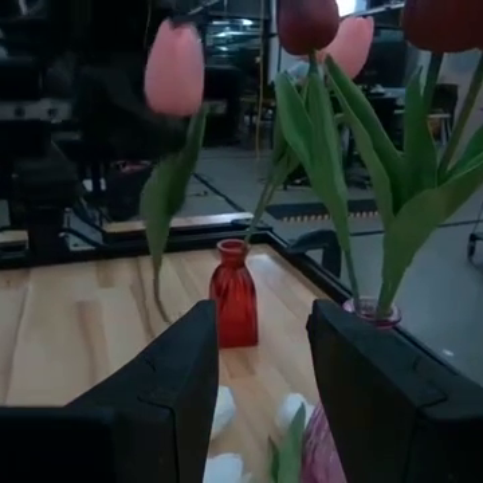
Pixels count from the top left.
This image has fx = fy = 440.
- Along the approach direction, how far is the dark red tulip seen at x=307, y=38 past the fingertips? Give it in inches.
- About 4.9in, forward only.
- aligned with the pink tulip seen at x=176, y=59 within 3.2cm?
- nope
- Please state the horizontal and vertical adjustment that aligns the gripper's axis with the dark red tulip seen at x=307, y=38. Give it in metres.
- Move 0.026m to the right and 0.074m up.
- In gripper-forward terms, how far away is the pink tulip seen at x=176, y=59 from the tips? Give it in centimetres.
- That'd be 15.5cm.
